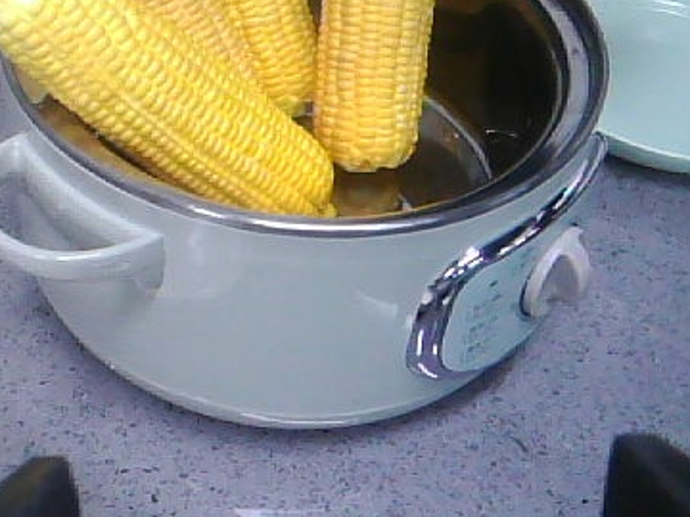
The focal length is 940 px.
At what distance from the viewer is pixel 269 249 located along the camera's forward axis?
1.012 ft

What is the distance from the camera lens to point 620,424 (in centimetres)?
42.8

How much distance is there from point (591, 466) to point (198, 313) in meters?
0.19

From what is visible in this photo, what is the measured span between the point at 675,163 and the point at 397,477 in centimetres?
24.6

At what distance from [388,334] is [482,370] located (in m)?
0.06

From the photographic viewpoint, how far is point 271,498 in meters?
0.39

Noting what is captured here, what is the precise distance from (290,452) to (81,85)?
0.573ft

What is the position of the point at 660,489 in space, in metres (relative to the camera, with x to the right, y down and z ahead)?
(0.033, 0.024, 0.101)

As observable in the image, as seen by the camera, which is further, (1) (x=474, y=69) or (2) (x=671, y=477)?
(1) (x=474, y=69)

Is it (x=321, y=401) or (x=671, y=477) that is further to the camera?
(x=321, y=401)

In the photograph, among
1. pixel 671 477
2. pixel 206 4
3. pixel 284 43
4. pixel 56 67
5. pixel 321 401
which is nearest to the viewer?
pixel 671 477

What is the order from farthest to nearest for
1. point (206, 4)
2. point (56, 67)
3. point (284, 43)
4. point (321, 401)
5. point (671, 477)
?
1. point (284, 43)
2. point (206, 4)
3. point (321, 401)
4. point (56, 67)
5. point (671, 477)

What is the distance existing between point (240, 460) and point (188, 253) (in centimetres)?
11.9

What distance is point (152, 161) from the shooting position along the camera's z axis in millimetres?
354

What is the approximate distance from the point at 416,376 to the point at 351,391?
2.6 cm

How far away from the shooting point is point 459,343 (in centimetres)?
35.0

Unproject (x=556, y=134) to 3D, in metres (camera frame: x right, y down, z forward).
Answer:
(0.078, -0.046, 0.352)

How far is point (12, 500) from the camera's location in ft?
0.33

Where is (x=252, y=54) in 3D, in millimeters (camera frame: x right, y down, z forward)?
(-41, -91, 423)

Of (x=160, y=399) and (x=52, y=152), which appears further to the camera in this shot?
(x=160, y=399)

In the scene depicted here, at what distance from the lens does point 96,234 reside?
321mm

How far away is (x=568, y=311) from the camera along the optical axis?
1.541ft

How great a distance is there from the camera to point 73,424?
401 millimetres
